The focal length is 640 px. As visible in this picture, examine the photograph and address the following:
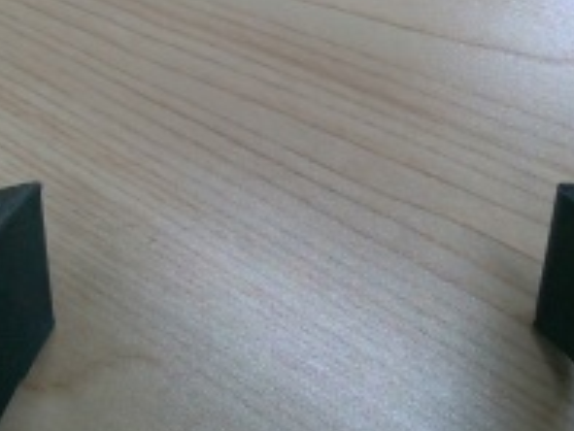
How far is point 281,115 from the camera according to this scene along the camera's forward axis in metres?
0.125

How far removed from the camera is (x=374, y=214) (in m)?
0.116

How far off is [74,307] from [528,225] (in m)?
0.081

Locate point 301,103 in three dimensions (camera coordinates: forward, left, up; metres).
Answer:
(0.126, -0.003, 0.023)

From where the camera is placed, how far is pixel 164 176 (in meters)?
0.118

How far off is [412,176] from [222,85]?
0.042m

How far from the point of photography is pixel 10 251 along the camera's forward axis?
0.078 metres

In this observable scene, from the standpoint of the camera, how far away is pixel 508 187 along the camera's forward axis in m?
0.120

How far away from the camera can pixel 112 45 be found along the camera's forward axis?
0.130m

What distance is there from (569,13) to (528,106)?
0.093 ft

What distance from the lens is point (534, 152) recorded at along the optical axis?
0.407ft

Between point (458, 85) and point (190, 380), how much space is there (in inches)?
3.07

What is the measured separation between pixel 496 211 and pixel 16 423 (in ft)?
0.293

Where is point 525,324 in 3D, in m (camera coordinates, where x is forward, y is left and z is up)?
(0.111, -0.040, -0.018)

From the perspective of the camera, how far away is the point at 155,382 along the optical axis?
10.1cm

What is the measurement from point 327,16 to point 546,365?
3.19 inches

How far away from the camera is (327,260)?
11.2 cm

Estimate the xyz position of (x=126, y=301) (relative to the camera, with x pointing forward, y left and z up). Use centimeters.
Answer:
(10.7, 2.7, -1.4)
